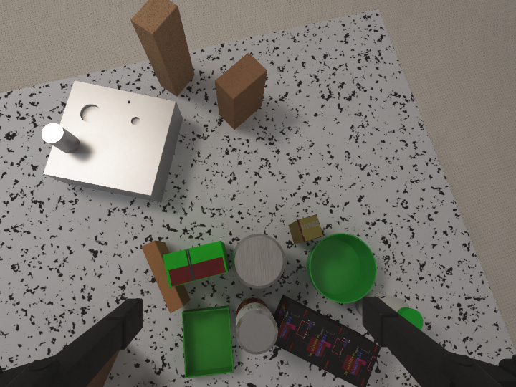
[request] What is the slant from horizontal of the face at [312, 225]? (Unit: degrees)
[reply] 0°
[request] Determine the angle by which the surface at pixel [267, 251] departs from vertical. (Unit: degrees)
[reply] 90°
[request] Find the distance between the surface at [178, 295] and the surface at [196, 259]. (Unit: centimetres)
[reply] 9 cm
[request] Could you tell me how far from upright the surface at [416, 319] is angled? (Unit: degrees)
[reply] 90°
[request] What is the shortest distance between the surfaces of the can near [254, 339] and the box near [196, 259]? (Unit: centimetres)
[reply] 5 cm
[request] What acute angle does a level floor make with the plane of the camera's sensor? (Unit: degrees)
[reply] 11°
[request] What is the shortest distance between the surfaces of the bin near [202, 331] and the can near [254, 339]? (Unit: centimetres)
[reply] 1 cm
